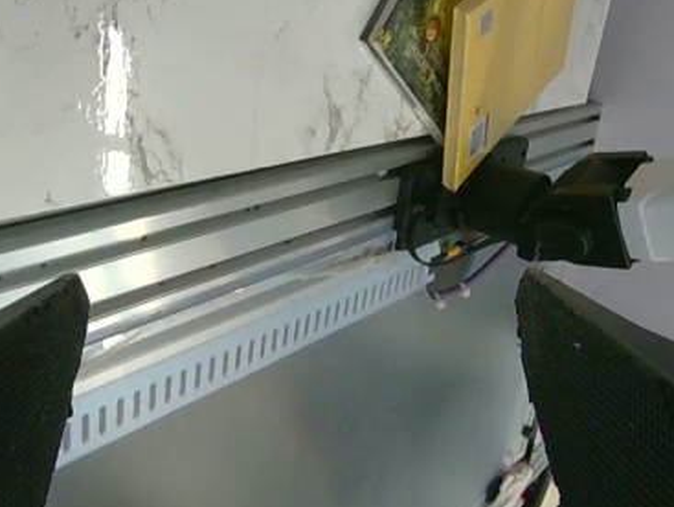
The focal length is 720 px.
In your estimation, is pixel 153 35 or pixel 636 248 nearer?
pixel 153 35

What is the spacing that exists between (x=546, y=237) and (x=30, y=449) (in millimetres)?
468

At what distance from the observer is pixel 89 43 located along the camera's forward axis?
0.984ft

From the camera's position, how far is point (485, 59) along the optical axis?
1.655 feet

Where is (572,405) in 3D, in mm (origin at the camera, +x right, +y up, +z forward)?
(39, -25, 123)

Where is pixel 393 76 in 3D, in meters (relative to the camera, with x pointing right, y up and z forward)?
(0.038, 0.118, 0.474)

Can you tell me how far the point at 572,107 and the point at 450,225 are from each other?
274mm

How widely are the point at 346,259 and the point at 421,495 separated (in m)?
0.375

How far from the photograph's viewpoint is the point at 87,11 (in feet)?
0.965

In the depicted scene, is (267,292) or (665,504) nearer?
(665,504)

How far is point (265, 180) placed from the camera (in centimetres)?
42.4

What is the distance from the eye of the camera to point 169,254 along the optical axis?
0.380 meters

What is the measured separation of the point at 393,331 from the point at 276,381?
0.143m

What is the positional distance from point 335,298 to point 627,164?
9.12 inches

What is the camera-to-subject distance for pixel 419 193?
54.6 cm

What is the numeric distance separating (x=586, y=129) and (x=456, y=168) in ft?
1.126

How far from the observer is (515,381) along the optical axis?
35.66 inches

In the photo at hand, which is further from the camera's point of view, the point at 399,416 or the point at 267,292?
the point at 399,416

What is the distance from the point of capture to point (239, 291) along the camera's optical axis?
0.434m

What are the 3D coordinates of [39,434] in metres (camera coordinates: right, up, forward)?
(-0.052, -0.032, 0.125)

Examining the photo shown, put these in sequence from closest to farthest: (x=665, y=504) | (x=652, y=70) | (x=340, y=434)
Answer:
(x=665, y=504), (x=340, y=434), (x=652, y=70)

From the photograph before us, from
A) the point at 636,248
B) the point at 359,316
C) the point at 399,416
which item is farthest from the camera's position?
the point at 399,416

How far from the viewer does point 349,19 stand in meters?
0.430
